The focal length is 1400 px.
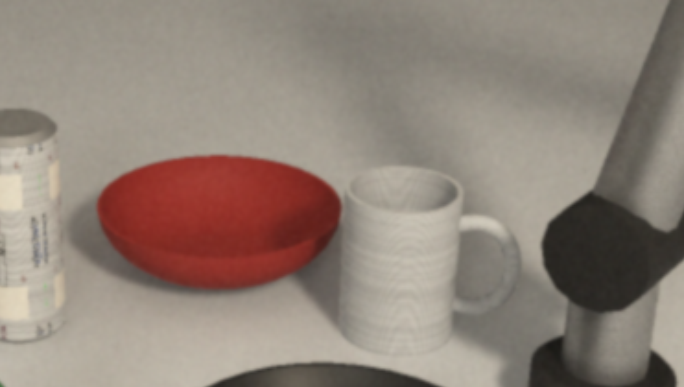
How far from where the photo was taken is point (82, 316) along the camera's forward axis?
0.860 meters

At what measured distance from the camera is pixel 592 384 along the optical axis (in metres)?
0.753

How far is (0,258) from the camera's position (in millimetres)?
798

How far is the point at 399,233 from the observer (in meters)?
0.801

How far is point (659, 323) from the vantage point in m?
0.888

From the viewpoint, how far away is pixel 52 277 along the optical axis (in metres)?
0.818

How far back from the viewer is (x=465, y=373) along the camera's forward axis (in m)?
0.823

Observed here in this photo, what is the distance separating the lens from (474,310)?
84.5 cm

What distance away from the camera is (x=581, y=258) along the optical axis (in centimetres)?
72.1
